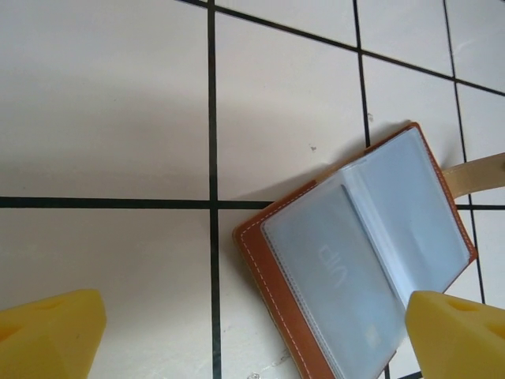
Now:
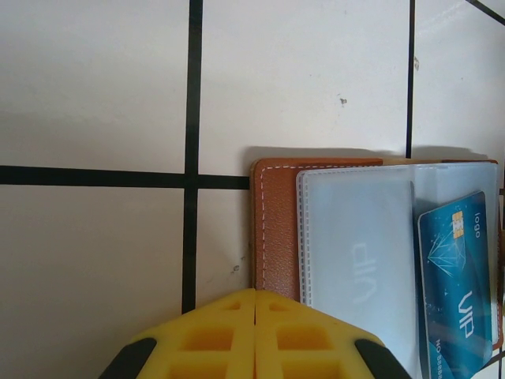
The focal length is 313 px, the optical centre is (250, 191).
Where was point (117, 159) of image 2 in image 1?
[171, 193]
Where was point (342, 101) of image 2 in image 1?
[313, 148]
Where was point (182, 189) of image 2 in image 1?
[208, 210]
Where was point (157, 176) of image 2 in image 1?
[193, 202]
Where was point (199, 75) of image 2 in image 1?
[215, 142]
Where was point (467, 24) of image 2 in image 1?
[411, 83]
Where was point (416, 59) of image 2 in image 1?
[369, 114]
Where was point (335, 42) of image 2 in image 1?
[304, 111]
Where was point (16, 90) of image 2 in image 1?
[121, 160]
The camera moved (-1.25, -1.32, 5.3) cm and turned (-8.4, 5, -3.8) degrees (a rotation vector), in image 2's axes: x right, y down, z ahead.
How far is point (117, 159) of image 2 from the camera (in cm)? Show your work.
In image 1: (171, 193)
Lens distortion: small
Corrected for the turn = (171, 193) rotated by (8.4, -5, 3.8) degrees = (142, 140)
Parallax in x = 142 − 117 = 25 px
Pixels from centre = 142 − 250 = -108 px
Depth = (focal length × move right − pixels from centre × move ahead) ÷ parallax = (313 × (-1.25) − (-108) × 5.3) ÷ 25 = (-391.25 − (-572.4)) ÷ 25 = 181.15 ÷ 25 = 7.2 cm
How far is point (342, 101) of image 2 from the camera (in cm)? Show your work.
In image 1: (313, 148)
Lens distortion: small
Corrected for the turn = (313, 148) rotated by (8.4, -5, 3.8) degrees = (291, 104)
Parallax in x = 291 − 342 = -51 px
Pixels from centre = 291 − 250 = 41 px
Depth = (focal length × move right − pixels from centre × move ahead) ÷ parallax = (313 × (-1.25) − 41 × 5.3) ÷ (-51) = (-391.25 − 217.3) ÷ (-51) = -608.55 ÷ (-51) = 11.9 cm
